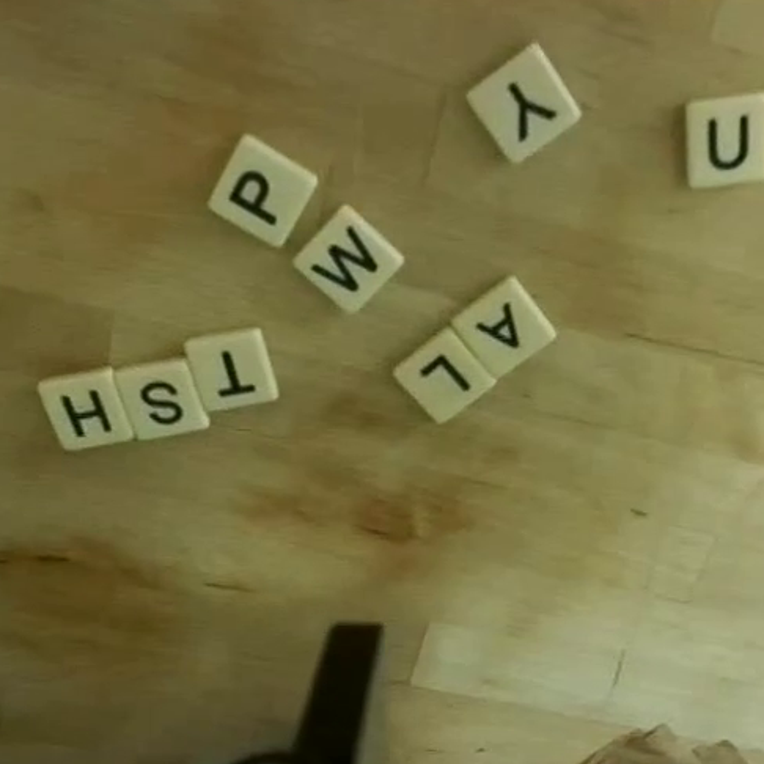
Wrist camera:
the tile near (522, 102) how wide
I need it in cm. around 1.9 centimeters
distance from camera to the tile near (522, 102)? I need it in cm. around 25.0 centimeters
